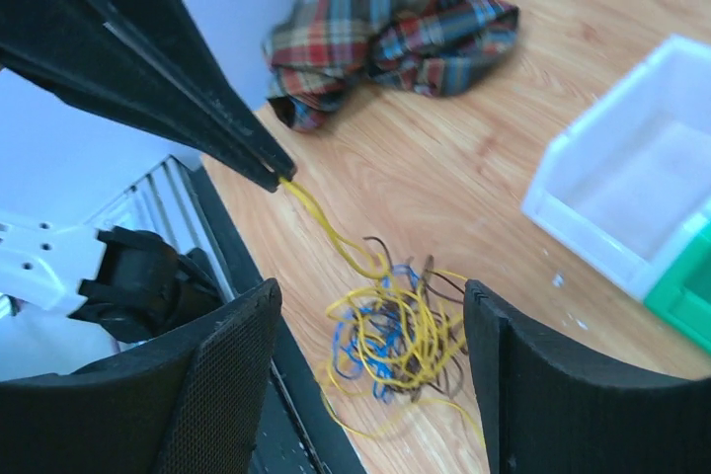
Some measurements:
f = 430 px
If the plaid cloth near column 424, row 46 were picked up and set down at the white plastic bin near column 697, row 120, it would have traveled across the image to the right.
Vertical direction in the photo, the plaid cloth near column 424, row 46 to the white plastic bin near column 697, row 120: down.
